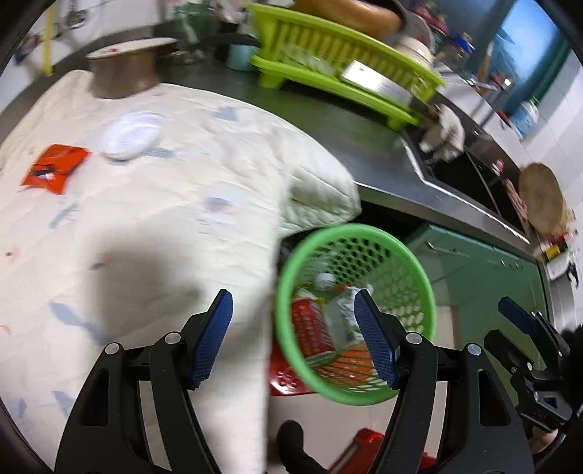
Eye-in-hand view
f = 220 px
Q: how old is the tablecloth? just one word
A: unknown
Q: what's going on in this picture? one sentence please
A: a black robot gripper is in a kitchen, near a table with a floral cloth and a round basket of items, with a dish rack on the counter behind.
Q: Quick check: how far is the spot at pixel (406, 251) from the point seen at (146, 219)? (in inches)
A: 15.0
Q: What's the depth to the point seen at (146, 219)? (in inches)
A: 7.2
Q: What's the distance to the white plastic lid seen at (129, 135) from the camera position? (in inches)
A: 8.8
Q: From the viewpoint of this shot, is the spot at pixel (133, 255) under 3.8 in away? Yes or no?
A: No
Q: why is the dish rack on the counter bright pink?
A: it's actually green, not pink
